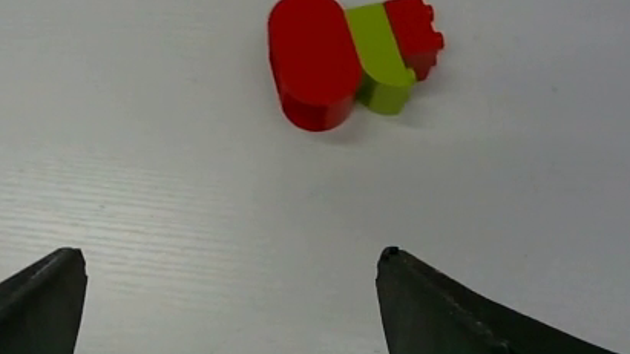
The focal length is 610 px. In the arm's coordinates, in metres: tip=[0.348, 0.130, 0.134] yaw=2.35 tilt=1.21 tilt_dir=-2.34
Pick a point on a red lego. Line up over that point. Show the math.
Red lego: pixel (411, 16)
Going straight down, the gripper lands at: (256, 327)
Gap right in the image ≈ 0.079 m
Gap up in the image ≈ 0.140 m
Image right, in the arm's axes = (cos(yaw), sin(yaw)) = (cos(2.35), sin(2.35)) = (-0.703, 0.711)
Image up, in the arm's axes = (-sin(yaw), cos(yaw)) = (-0.711, -0.703)
Move = gap right × image right + gap up × image up = 0.079 × (-0.703, 0.711) + 0.140 × (-0.711, -0.703) = (-0.155, -0.042) m
Target = tip + move = (0.348, 0.130) + (-0.155, -0.042) = (0.193, 0.088) m
Distance to move = √((-0.155)² + (-0.042)²) = 0.161 m
Lined up to begin with (within 0.02 m)? 0.161 ≥ 0.02, so no
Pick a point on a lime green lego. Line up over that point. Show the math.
Lime green lego: pixel (388, 80)
Going straight down, the gripper lands at: (256, 327)
Gap right in the image ≈ 0.065 m
Gap up in the image ≈ 0.106 m
Image right, in the arm's axes = (cos(yaw), sin(yaw)) = (cos(2.35), sin(2.35)) = (-0.703, 0.711)
Image up, in the arm's axes = (-sin(yaw), cos(yaw)) = (-0.711, -0.703)
Move = gap right × image right + gap up × image up = 0.065 × (-0.703, 0.711) + 0.106 × (-0.711, -0.703) = (-0.121, -0.028) m
Target = tip + move = (0.348, 0.130) + (-0.121, -0.028) = (0.227, 0.102) m
Distance to move = √((-0.121)² + (-0.028)²) = 0.124 m
Lined up to begin with (within 0.02 m)? 0.124 ≥ 0.02, so no
